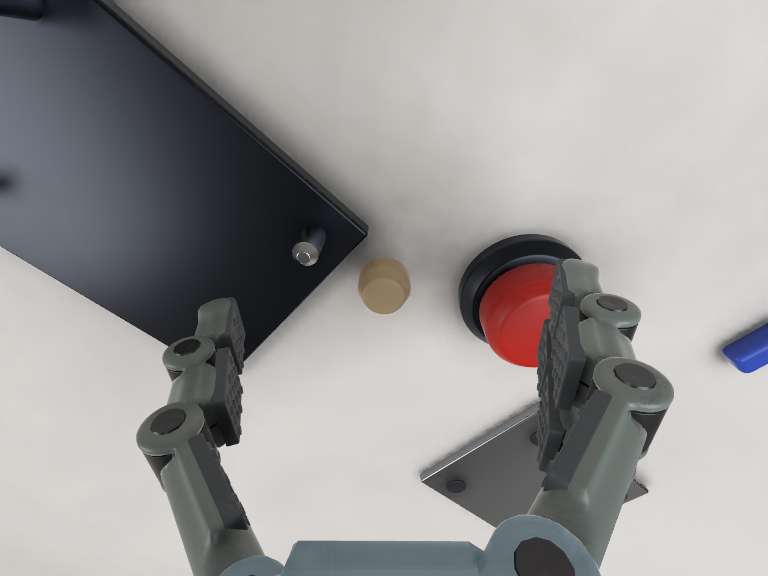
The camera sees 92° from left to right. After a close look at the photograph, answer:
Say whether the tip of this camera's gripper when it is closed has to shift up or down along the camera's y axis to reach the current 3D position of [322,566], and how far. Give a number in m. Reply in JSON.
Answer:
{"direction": "down", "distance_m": 0.030}

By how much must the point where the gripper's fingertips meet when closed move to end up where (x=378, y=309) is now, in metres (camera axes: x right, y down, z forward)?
(-0.005, 0.000, 0.033)

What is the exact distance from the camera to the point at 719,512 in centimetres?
32.0

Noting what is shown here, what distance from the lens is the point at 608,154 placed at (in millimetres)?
177

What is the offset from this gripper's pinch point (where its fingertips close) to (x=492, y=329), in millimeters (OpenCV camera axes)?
(51, 11, 39)

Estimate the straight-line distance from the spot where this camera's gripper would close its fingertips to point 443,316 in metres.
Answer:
0.087

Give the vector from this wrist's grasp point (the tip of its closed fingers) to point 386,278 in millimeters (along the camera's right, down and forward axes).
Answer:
(-2, -14, 25)

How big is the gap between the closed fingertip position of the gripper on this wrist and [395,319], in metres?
0.083

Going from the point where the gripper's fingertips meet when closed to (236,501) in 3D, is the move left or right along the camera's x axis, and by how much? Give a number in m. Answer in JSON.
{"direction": "left", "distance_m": 0.034}

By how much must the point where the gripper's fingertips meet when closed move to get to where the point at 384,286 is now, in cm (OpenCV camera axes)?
(-0.2, -1.1, 2.7)

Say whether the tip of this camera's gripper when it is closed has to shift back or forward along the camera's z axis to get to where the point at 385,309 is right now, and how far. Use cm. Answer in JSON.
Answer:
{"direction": "forward", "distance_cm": 3.3}

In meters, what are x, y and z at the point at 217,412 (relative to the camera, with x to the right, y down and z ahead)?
(-0.044, 0.033, 0.099)

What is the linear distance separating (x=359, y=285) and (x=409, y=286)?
2.4cm

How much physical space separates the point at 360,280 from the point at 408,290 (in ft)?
0.077

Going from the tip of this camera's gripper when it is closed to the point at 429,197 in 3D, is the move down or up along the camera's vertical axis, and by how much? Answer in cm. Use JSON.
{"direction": "up", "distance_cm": 5.6}

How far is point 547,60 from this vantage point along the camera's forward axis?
0.522 feet

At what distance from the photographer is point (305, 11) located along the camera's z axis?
15.2 cm

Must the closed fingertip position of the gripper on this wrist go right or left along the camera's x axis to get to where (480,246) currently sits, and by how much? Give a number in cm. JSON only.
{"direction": "right", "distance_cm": 5.0}

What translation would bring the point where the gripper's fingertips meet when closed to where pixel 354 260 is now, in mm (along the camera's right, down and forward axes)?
(-19, -25, 63)

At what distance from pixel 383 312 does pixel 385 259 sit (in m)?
0.026
